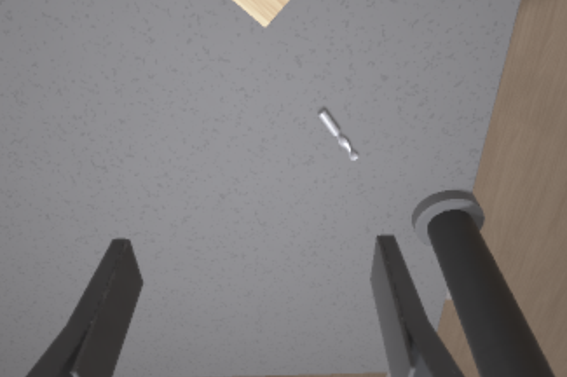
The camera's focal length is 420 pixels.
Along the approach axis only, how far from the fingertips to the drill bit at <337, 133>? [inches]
Still 12.5 inches.

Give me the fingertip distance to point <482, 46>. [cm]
Distance is 39.5 centimetres.

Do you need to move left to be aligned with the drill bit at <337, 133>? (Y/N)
N.

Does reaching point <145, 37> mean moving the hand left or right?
Left!

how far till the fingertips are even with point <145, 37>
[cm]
33.0 centimetres in the pointing direction.

